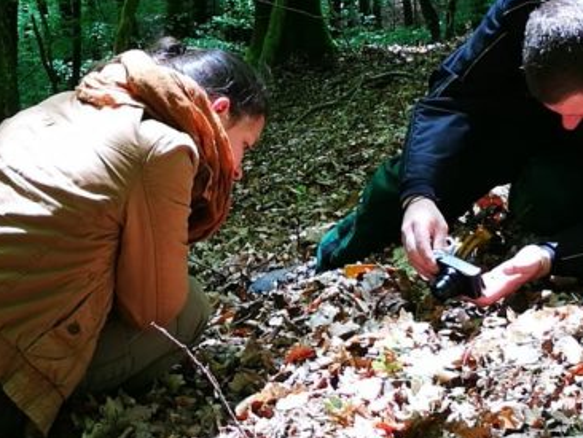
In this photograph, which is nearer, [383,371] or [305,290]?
[383,371]

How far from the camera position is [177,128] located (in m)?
3.18

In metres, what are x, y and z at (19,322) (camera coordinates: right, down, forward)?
(-0.89, 0.34, 3.10)

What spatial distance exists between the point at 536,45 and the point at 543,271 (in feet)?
3.17

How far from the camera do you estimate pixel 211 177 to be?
3.33 meters

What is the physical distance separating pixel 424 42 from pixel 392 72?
549cm

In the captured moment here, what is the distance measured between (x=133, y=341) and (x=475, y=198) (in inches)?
76.4

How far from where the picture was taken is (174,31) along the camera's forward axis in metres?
15.9

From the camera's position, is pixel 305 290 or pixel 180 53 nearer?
pixel 180 53

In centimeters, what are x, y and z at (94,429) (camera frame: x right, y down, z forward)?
(-69, 74, 330)

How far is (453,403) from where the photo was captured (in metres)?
2.88

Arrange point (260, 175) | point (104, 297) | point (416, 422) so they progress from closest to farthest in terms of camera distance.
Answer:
point (416, 422), point (104, 297), point (260, 175)

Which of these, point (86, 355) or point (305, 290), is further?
point (305, 290)

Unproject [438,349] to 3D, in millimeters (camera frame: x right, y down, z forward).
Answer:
(562, 497, 3502)

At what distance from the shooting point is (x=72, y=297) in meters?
3.14

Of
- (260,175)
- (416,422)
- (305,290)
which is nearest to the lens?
(416,422)

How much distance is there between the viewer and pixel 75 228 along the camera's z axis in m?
3.04

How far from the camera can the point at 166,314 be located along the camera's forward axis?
3.44 m

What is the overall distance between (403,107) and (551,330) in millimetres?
6134

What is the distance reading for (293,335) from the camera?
4039 mm

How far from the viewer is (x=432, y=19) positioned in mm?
16951

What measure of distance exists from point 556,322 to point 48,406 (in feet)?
6.06

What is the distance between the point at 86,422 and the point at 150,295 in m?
0.51
